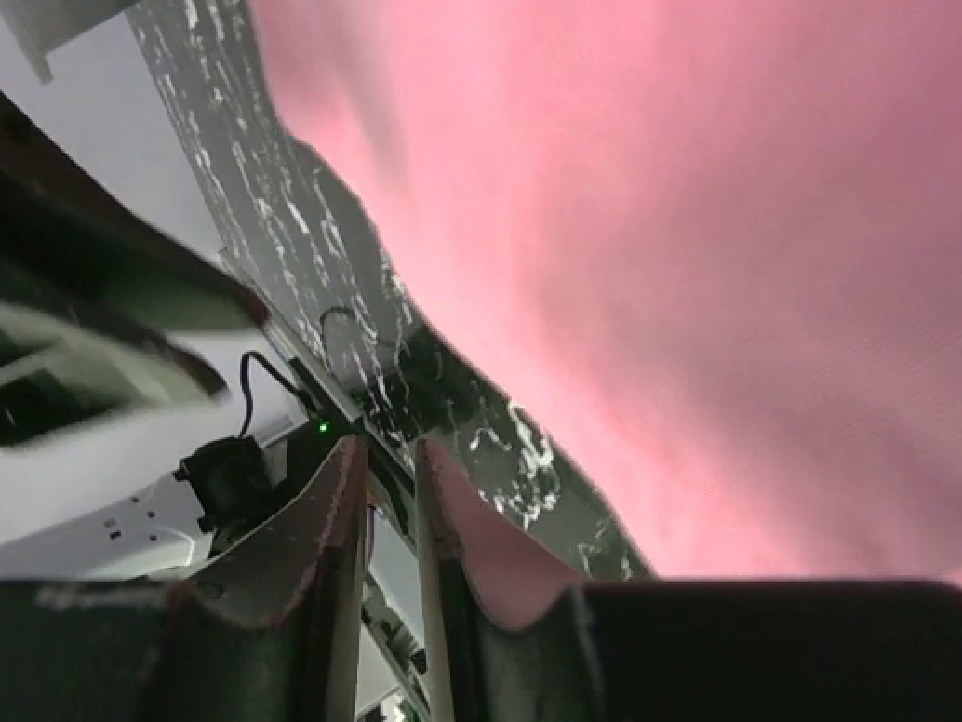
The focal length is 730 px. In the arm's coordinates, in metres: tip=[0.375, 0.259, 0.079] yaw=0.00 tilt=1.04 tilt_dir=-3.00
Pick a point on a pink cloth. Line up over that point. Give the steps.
Pink cloth: at (657, 144)
Where the gripper would land: (563, 350)
Error right in the picture ≈ 0.003 m
Error up in the picture ≈ 0.061 m
Picture right, in the arm's axes = (cos(yaw), sin(yaw)) = (cos(0.00), sin(0.00)) = (1.000, 0.000)
Picture up, in the arm's axes = (-sin(yaw), cos(yaw)) = (0.000, 1.000)
Move = error right × picture right + error up × picture up = 0.003 × (1.000, 0.000) + 0.061 × (0.000, 1.000) = (0.003, 0.061) m
New position = tip + move = (0.375, 0.259) + (0.003, 0.061) = (0.378, 0.320) m
Distance to move = √(0.003² + 0.061²) = 0.061 m
Lined up before moving (within 0.02 m)? 0.061 ≥ 0.02, so no
